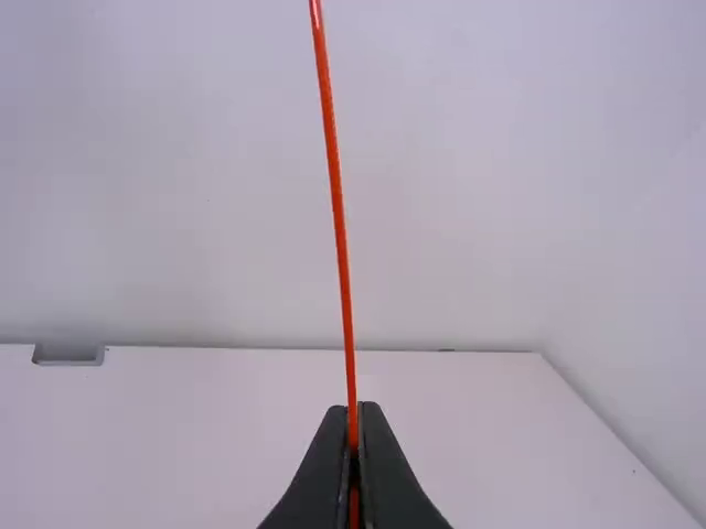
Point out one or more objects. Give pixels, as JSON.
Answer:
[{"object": "red cable tie", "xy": [337, 220]}]

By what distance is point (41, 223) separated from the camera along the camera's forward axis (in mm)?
417

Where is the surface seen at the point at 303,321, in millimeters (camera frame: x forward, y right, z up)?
(615, -72, -73)

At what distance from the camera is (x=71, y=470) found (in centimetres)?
37.3

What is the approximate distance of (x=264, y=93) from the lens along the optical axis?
1.411 ft

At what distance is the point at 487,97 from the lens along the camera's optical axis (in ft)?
1.732

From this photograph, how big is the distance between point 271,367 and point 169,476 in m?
0.193

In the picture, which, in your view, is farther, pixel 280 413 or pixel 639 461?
pixel 639 461

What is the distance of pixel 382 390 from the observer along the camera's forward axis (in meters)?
0.610

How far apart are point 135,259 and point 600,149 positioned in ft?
2.166

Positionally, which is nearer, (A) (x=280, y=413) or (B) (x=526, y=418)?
(A) (x=280, y=413)

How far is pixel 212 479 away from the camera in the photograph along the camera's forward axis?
16.18 inches

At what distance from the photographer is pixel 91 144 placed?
15.59 inches

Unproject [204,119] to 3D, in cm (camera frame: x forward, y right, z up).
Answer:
(42.2, -14.7, 14.7)

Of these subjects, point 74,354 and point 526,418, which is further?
point 526,418

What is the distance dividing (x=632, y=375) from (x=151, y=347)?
2.503 feet

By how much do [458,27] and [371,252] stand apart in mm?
287

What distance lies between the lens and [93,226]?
43.6 centimetres
